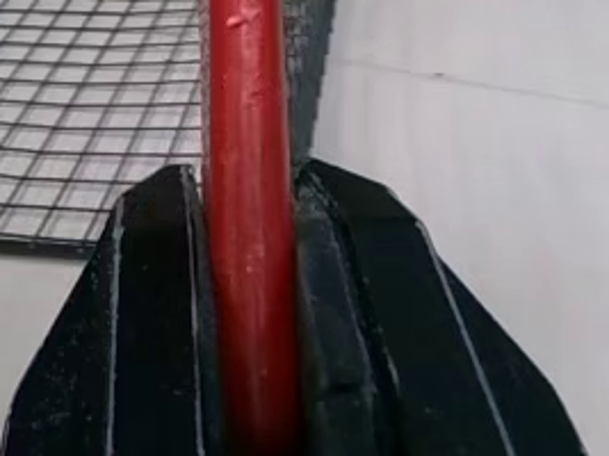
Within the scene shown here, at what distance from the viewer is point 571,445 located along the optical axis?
6.8cm

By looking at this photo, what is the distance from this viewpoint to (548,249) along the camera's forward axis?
22.9 centimetres

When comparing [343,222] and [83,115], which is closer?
[343,222]

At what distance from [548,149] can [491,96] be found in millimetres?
28

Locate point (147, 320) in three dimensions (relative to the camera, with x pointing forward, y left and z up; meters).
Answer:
(0.068, 0.012, -0.007)

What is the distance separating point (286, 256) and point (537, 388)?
0.069 feet

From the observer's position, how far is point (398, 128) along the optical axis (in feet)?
0.870

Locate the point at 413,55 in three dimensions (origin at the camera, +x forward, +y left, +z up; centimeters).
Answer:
(29.6, -3.5, 5.6)

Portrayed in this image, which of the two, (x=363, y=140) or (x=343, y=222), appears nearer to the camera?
(x=343, y=222)

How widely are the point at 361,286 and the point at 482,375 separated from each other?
0.011m

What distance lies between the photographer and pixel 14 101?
27.3 cm

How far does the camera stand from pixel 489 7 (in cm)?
32.0

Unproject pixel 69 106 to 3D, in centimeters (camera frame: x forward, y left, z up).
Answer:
(27.1, 7.2, 3.7)

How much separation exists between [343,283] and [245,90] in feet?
0.060

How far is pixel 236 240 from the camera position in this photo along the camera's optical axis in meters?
0.075

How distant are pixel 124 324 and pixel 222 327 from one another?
1.0 cm

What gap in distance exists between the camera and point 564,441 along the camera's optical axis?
0.068 m

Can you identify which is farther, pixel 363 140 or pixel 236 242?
pixel 363 140

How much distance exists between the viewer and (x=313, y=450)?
6.7 cm

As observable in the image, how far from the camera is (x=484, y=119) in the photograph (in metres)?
0.270

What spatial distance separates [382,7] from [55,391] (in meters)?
0.272
